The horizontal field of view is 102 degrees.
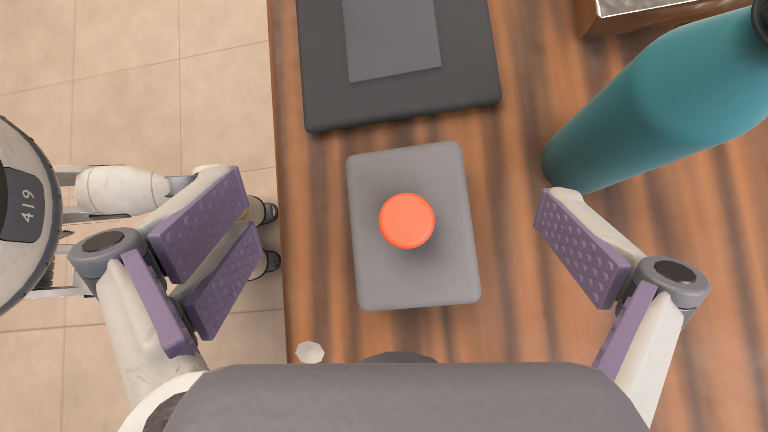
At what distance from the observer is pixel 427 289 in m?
0.218

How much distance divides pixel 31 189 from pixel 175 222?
522 mm

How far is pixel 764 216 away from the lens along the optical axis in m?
0.236

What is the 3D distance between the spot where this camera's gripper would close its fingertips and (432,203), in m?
0.097

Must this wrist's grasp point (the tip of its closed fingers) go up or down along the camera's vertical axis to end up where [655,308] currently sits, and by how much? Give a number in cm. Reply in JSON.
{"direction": "down", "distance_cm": 2.4}

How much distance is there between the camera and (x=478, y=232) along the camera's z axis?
0.871 ft

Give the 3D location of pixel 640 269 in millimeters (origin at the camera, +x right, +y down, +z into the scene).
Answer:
(69, 14, 84)

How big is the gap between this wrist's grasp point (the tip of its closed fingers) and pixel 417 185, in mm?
99

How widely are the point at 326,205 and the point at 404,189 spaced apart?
91 millimetres

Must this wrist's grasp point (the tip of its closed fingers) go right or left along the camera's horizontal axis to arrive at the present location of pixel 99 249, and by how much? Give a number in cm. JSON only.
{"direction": "left", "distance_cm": 7.2}

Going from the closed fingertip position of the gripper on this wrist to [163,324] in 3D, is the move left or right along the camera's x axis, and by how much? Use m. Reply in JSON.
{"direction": "left", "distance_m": 0.044}

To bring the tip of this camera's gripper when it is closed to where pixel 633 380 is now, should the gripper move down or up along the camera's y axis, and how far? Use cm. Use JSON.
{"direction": "down", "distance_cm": 3.4}

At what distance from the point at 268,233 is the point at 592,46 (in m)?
1.035

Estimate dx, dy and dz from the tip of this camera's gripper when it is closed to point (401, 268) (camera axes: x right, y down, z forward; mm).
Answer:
(9, 40, 89)

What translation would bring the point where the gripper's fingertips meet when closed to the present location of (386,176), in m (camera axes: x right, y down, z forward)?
(-0.002, -0.027, 0.099)

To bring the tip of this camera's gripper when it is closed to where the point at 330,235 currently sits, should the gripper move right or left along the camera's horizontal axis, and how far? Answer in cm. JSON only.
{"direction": "left", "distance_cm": 5.3}

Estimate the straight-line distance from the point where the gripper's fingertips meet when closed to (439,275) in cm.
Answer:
10.2

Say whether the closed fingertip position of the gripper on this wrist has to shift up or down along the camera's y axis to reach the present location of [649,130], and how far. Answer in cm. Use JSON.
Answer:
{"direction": "up", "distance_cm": 3.6}

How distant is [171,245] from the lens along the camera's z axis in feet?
0.284

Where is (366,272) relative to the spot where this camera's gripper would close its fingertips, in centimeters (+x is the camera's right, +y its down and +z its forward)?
(-1.6, 4.3, 9.3)
